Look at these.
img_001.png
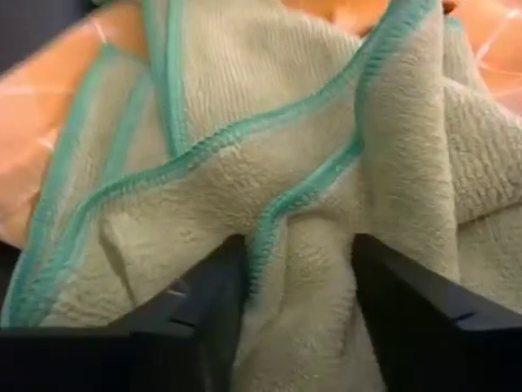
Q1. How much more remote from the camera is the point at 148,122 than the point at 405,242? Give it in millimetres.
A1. 24 mm.

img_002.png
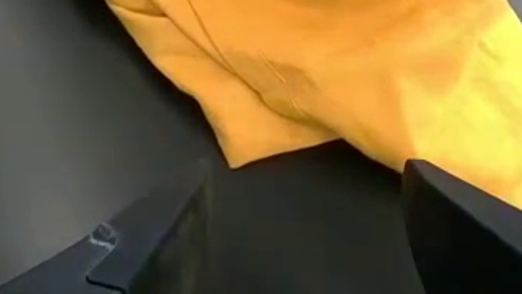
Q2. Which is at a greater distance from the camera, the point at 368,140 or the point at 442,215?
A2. The point at 368,140.

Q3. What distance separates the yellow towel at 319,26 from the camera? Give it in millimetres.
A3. 218 mm.

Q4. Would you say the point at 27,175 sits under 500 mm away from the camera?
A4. Yes.

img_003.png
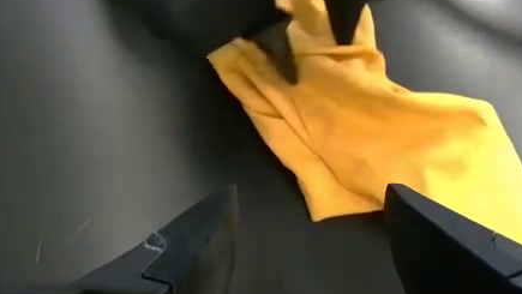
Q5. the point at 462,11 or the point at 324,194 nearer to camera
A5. The point at 324,194.

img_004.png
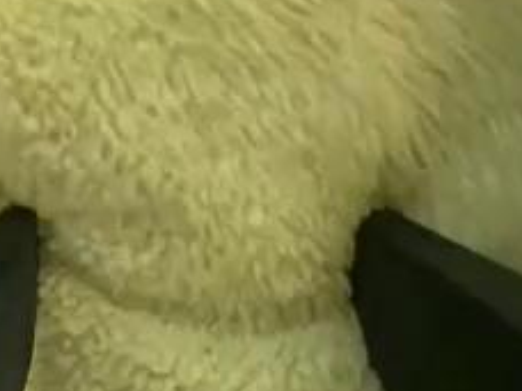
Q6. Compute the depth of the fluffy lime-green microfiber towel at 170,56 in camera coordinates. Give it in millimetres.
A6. 102 mm.

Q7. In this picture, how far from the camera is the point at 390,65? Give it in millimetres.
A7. 104 mm.

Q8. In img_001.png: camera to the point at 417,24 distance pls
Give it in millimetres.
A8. 105 mm.

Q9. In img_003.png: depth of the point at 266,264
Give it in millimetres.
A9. 259 mm.

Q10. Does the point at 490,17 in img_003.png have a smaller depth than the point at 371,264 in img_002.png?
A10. No.

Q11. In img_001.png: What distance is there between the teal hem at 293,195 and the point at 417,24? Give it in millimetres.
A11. 64 mm.

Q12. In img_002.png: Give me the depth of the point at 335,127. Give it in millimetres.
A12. 226 mm.

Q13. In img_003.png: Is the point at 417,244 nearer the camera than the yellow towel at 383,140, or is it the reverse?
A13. The point at 417,244.

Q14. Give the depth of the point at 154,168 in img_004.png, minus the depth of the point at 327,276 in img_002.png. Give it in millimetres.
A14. -128 mm.

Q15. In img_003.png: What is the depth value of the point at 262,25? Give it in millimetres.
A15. 218 mm.

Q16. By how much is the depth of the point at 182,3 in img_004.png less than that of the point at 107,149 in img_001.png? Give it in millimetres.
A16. 23 mm.

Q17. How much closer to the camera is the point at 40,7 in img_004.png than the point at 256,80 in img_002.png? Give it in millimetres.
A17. 126 mm.

